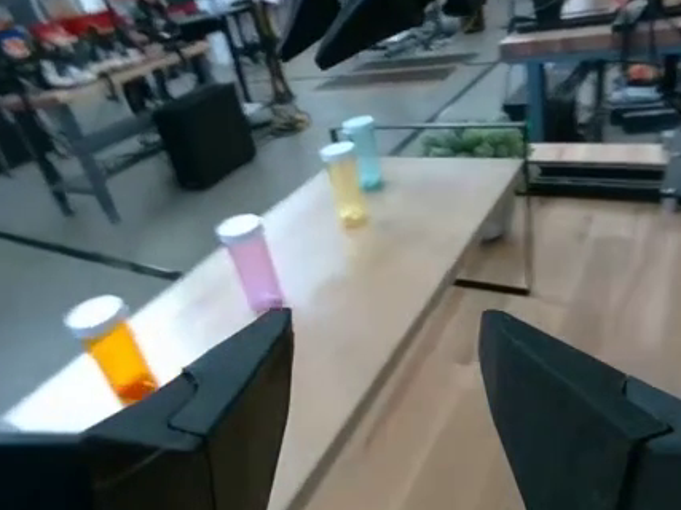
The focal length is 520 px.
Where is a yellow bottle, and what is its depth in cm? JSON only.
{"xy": [337, 153], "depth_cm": 39.0}
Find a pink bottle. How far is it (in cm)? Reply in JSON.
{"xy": [241, 230], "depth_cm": 30.4}
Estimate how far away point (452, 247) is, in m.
0.355
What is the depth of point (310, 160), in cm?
355.9
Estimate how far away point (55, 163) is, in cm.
371.4
